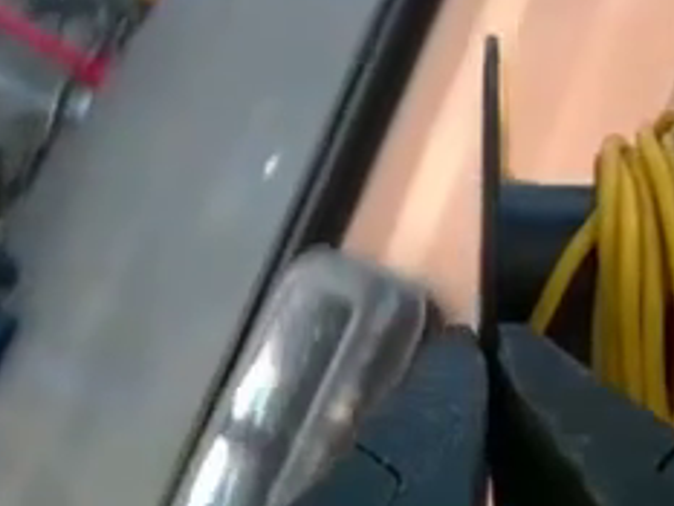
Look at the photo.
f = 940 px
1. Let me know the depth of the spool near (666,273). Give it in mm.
Around 113 millimeters.
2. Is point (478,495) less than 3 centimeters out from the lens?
Nope.
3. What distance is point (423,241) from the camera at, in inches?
Around 14.9 inches.
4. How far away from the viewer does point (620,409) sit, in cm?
Around 8.1 centimeters.
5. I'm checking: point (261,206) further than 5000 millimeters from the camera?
Nope.
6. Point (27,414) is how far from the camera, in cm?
Around 243.9 centimeters.
